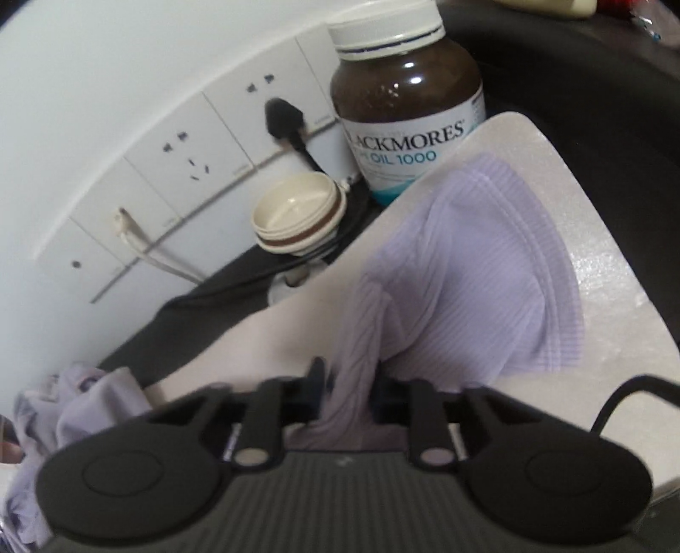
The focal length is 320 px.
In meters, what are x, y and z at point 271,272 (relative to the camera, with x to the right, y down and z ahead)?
(-0.059, -0.017, 0.254)

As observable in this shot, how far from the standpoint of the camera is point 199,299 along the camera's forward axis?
286mm

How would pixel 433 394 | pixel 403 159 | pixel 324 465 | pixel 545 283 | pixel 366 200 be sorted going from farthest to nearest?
1. pixel 366 200
2. pixel 403 159
3. pixel 545 283
4. pixel 433 394
5. pixel 324 465

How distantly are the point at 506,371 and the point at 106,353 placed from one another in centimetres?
44.4

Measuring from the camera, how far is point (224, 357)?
18.2cm

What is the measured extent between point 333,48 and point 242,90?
78 mm

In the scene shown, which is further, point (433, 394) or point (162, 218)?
point (162, 218)

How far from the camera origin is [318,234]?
0.232 m

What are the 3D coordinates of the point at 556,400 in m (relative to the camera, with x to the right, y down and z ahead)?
(0.115, 0.058, 0.134)

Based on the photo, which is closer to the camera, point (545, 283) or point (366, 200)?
point (545, 283)

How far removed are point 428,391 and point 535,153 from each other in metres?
0.132

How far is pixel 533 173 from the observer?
13.1 cm

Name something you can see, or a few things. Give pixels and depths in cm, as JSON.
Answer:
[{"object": "brown supplement bottle", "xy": [408, 94], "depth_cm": 13.1}, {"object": "cream lidded jar", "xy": [298, 213], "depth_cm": 24.1}]

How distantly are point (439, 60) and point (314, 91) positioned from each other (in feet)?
0.408

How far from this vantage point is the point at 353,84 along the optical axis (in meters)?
0.143

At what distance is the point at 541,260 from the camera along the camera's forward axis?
0.134m

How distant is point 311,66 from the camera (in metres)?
0.196

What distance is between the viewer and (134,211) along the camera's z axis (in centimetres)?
22.9
